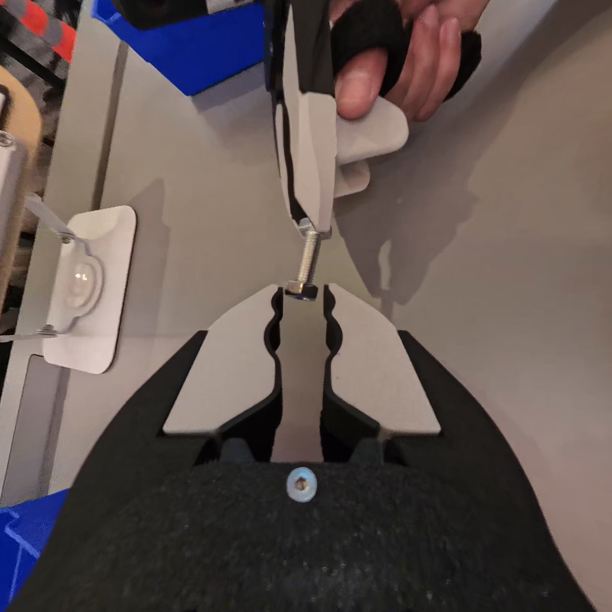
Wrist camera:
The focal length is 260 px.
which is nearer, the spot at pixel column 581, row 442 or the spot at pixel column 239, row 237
The spot at pixel column 581, row 442
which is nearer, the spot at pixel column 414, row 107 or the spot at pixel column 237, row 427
The spot at pixel column 237, row 427
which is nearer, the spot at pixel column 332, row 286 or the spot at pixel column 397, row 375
The spot at pixel column 397, row 375
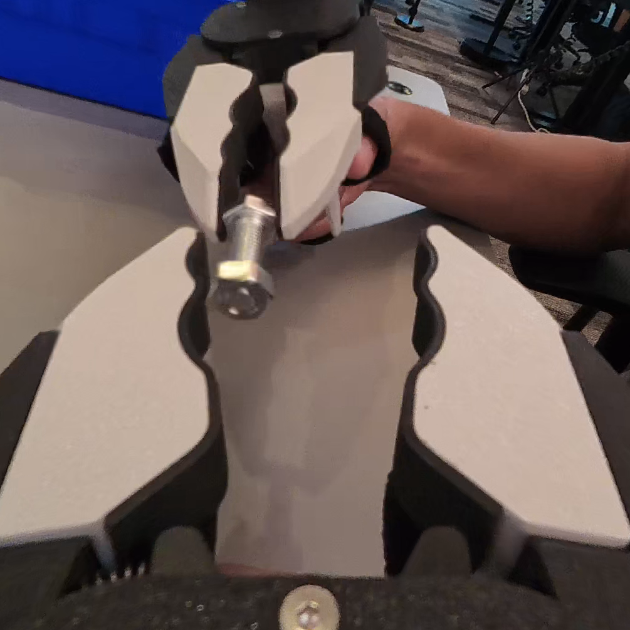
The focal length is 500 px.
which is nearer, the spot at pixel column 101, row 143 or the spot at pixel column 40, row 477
The spot at pixel column 40, row 477
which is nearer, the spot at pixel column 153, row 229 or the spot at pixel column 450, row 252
The spot at pixel column 450, row 252
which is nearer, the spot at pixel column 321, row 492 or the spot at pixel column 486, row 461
The spot at pixel column 486, row 461
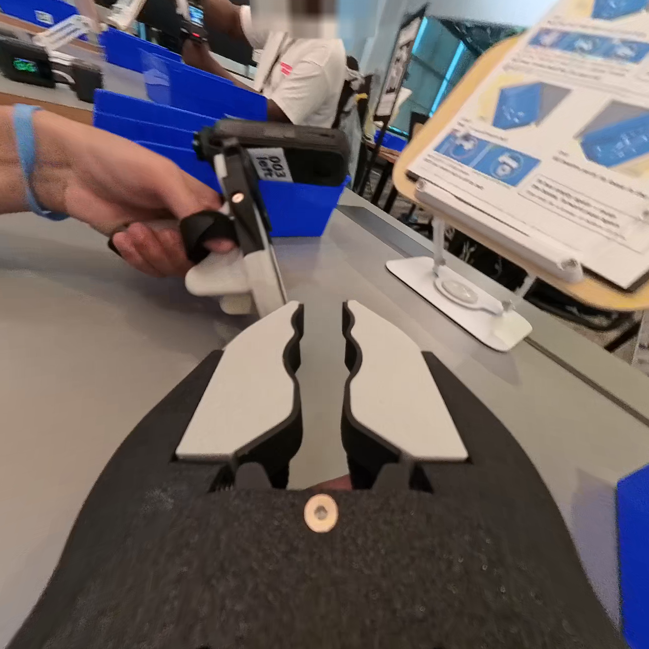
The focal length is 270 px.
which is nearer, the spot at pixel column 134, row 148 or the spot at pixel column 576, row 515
The spot at pixel column 134, row 148
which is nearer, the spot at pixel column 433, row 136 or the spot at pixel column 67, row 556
The spot at pixel column 67, row 556
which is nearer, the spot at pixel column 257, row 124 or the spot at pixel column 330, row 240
The spot at pixel column 257, row 124
